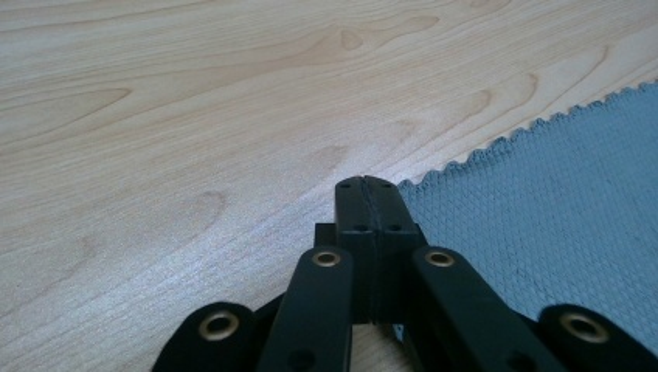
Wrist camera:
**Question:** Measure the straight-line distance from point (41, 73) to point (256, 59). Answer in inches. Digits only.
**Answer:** 3.5

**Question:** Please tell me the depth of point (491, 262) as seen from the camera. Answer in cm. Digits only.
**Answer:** 9.6

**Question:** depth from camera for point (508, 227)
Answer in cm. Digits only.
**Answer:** 10.8

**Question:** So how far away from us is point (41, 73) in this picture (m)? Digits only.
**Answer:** 0.137

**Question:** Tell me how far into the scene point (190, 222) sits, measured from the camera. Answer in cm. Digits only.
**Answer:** 11.4

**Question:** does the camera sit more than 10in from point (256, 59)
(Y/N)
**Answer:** N

